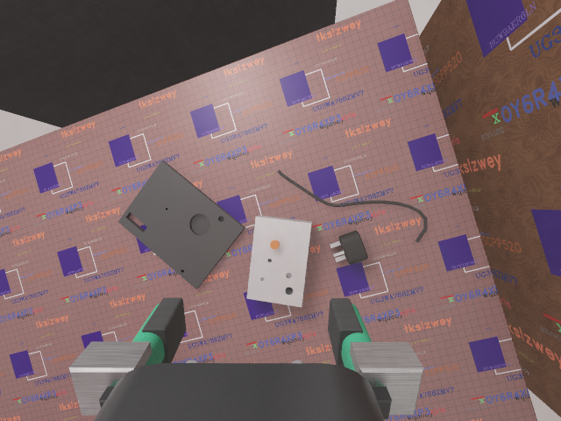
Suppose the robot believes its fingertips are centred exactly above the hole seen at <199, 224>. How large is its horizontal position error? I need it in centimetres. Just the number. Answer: 15.6
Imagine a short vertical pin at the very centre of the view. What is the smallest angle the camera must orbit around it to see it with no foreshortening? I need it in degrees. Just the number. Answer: 82
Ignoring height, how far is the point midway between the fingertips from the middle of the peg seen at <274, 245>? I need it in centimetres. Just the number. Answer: 2.9
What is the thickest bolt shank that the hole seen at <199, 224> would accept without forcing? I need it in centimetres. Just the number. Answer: 3.5
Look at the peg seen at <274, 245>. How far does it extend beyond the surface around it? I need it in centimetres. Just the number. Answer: 1.0
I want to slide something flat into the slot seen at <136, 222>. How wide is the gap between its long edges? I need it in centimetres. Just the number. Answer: 1.2
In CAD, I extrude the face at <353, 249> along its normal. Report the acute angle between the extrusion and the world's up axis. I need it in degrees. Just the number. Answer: 0
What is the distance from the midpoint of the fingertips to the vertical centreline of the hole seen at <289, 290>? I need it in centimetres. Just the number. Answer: 6.9
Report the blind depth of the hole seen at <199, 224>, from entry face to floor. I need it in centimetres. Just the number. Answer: 0.6
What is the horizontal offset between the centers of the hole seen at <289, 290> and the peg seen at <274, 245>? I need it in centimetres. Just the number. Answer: 7.0
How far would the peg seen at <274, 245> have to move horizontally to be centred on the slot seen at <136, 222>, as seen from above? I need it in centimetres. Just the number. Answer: 23.7
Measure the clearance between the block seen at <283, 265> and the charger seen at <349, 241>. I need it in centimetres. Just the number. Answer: 2.9
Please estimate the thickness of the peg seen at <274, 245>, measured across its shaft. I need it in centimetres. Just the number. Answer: 1.2
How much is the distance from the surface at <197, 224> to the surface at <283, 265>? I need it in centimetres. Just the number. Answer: 15.8
